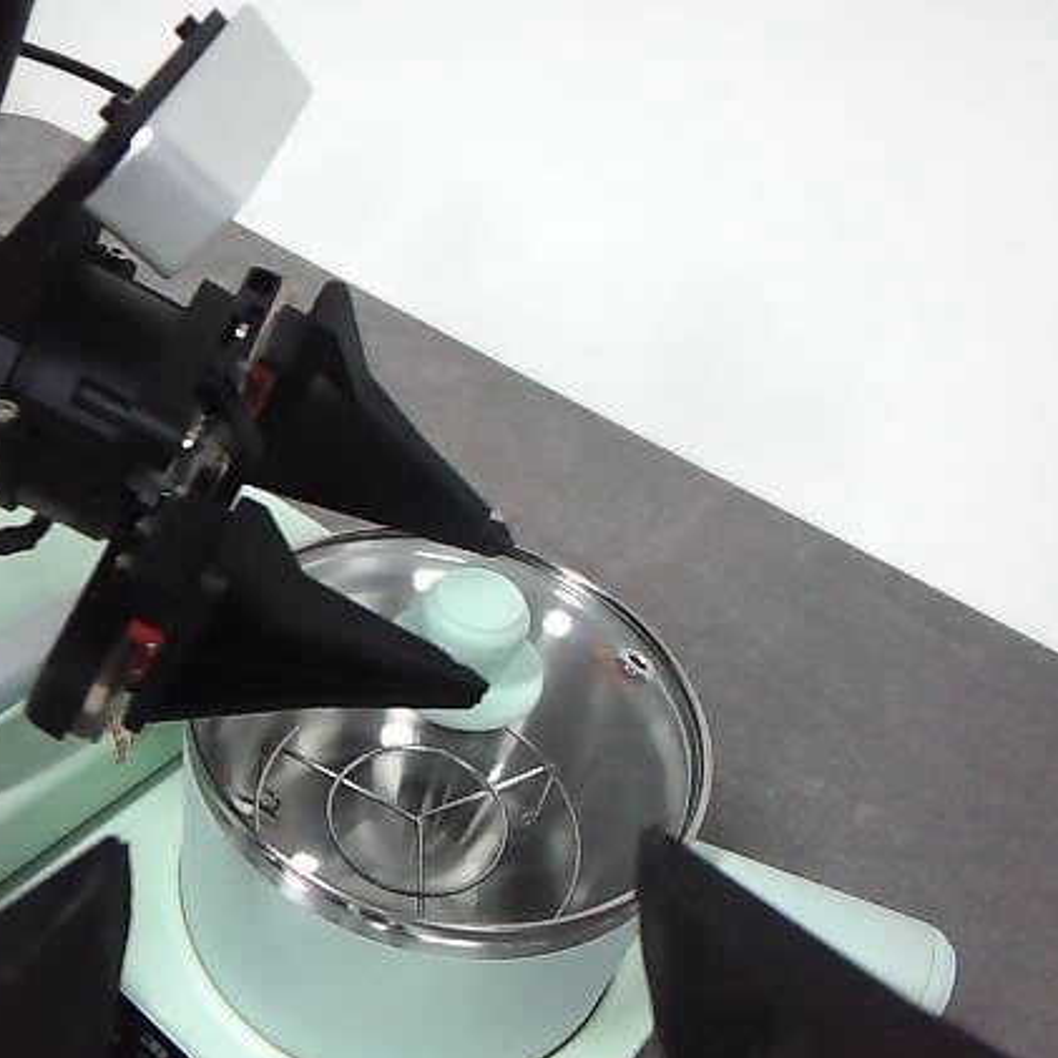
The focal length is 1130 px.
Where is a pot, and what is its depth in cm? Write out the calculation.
Location: (408, 885)
Edge pixels: (279, 1044), (578, 576)
Size in the image = sqrt((578 - 279)**2 + (1044 - 576)**2) = 555 px
Real size ~ 17.4 cm
Distance from the camera = focal length * real size / size in the image = 1130 * 17.4 / 555 = 35.4 cm
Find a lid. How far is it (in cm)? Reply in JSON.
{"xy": [408, 828], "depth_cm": 38.2}
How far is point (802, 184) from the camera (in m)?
0.622
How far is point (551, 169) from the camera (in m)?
0.712
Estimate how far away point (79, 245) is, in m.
0.238
